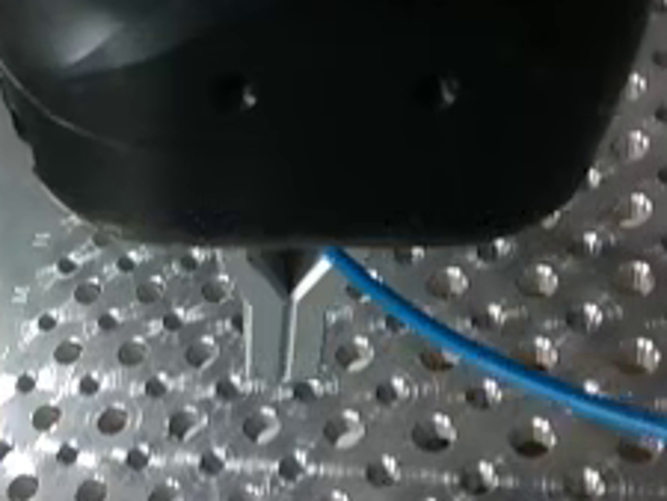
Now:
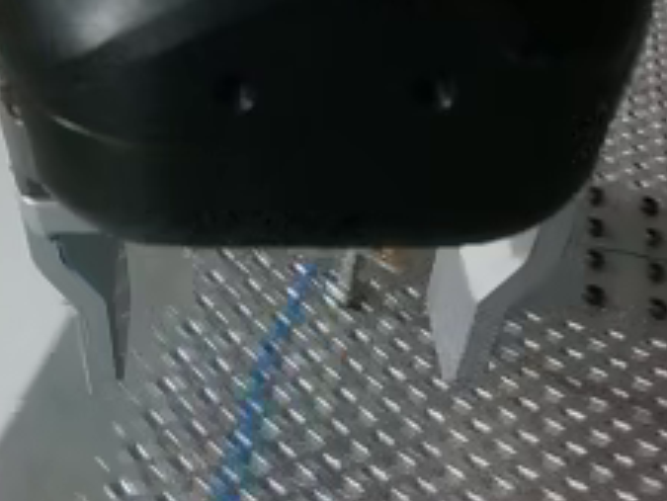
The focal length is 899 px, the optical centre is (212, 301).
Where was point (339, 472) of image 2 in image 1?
out of view
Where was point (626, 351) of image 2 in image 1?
out of view
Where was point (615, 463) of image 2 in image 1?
out of view
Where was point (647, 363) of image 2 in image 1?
out of view
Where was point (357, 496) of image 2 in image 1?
out of view
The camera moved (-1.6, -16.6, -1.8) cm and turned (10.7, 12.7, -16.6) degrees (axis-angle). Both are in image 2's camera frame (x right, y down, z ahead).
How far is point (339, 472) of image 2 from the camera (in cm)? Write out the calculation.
In image 1: out of view, so can't triangulate
Estimated depth ≈ 38.7 cm
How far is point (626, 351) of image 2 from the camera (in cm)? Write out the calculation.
In image 1: out of view, so can't triangulate
Estimated depth ≈ 44.2 cm
